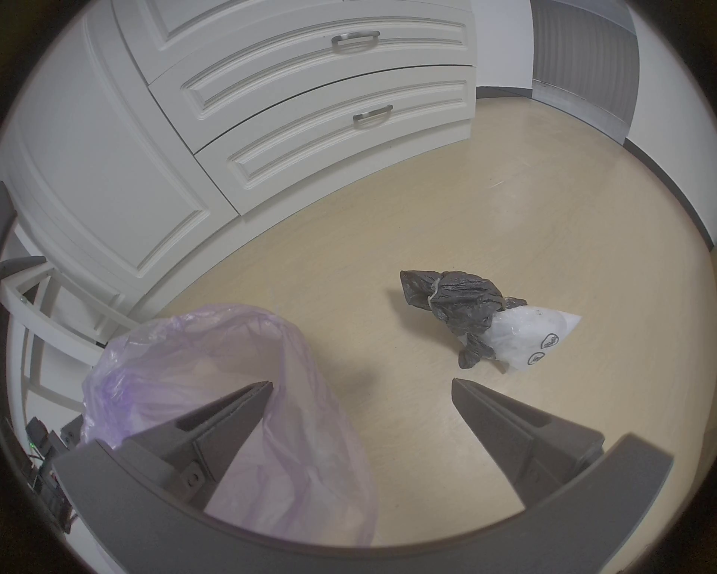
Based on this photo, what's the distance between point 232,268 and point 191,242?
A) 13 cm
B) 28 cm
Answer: A) 13 cm
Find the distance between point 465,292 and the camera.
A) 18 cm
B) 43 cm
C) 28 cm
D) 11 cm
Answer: A) 18 cm
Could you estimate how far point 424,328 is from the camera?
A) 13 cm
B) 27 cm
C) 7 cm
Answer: B) 27 cm
